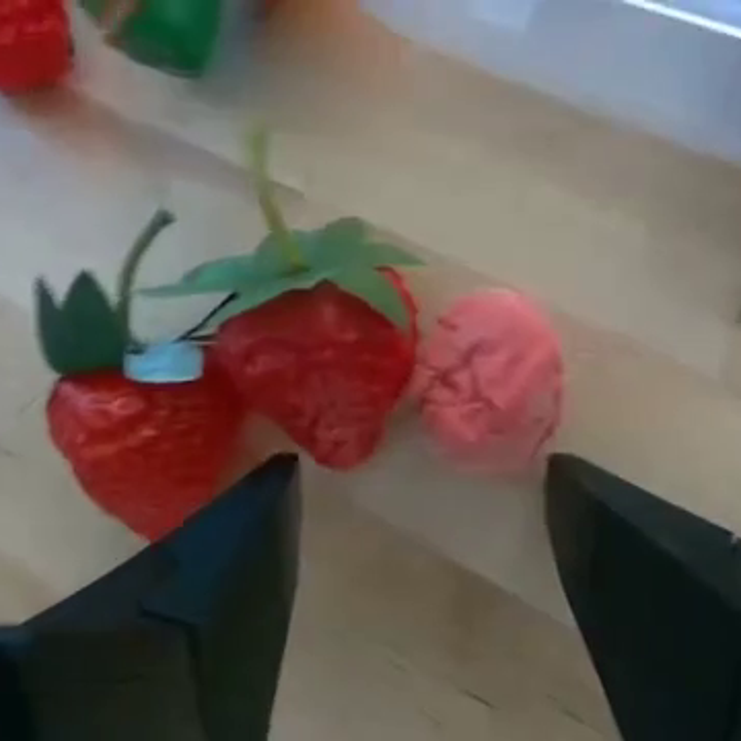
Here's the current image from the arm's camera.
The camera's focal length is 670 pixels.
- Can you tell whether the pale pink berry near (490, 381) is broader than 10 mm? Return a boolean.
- True
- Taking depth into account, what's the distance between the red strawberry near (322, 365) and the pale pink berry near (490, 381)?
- About 2.6 cm apart.
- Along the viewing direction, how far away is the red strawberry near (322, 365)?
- About 10.0 cm.
